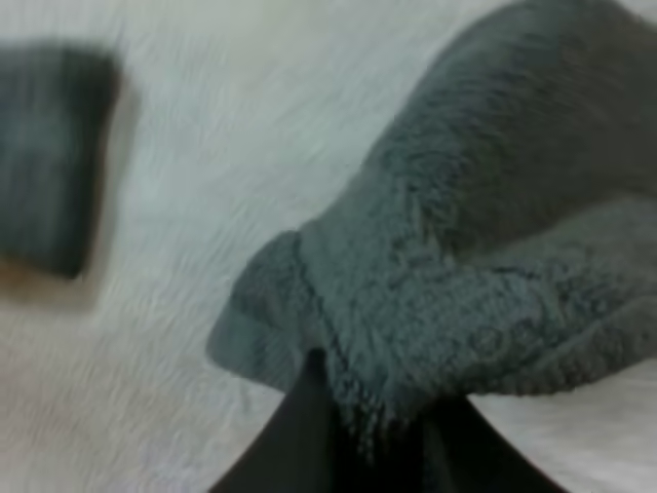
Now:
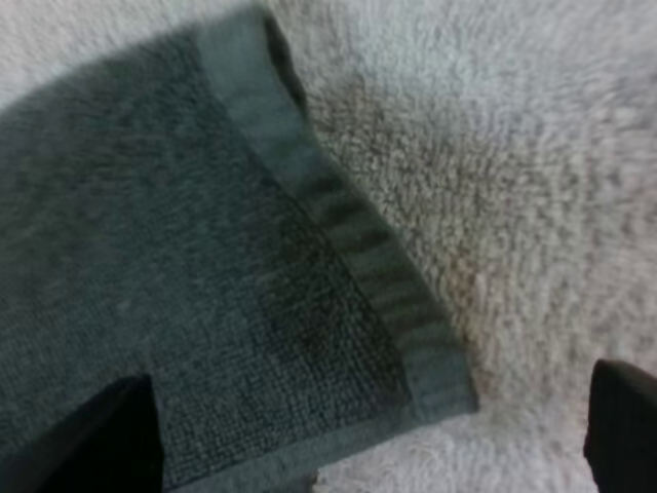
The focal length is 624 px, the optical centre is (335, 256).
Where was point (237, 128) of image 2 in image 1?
out of view
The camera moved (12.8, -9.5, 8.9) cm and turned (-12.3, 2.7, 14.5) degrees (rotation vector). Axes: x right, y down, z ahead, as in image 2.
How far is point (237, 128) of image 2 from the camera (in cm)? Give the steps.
In image 1: out of view, so can't triangulate
Depth ≈ 13.4 cm
